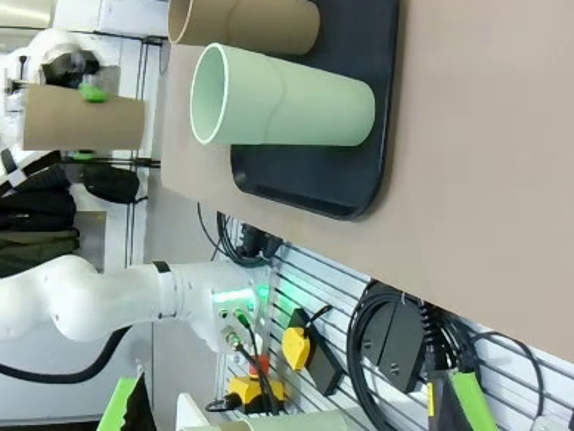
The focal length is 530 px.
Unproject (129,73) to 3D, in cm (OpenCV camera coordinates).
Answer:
(-124.5, -113.5, 399.4)

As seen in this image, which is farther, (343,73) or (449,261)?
(343,73)

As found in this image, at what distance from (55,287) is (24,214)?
10.064ft

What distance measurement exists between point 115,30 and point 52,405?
10.267 feet

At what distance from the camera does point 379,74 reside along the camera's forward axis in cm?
49.7

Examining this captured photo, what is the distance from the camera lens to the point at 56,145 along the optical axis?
62.8cm

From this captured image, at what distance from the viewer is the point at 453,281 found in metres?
0.412

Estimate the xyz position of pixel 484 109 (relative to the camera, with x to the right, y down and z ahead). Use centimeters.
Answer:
(15.2, -8.2, 38.5)

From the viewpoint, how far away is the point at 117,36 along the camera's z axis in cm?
383.1

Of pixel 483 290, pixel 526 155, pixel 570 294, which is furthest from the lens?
pixel 483 290

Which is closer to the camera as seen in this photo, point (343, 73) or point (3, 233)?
point (343, 73)

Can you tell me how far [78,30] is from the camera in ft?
12.422

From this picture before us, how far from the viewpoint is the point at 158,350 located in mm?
4255

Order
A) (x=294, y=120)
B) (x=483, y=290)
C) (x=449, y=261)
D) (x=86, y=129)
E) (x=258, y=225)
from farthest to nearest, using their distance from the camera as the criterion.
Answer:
(x=258, y=225) > (x=86, y=129) > (x=294, y=120) > (x=449, y=261) > (x=483, y=290)

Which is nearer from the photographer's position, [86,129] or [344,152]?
[344,152]

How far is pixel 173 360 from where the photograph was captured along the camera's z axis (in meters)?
3.914

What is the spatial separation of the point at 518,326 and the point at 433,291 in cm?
9.2

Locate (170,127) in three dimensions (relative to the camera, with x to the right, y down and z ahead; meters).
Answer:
(-0.242, -0.183, 1.080)

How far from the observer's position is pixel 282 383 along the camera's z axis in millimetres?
927

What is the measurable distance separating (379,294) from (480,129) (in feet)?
1.136

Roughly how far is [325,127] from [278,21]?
0.167 m

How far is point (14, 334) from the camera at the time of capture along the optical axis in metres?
0.838

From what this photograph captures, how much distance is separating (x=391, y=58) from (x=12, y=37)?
4.002 meters
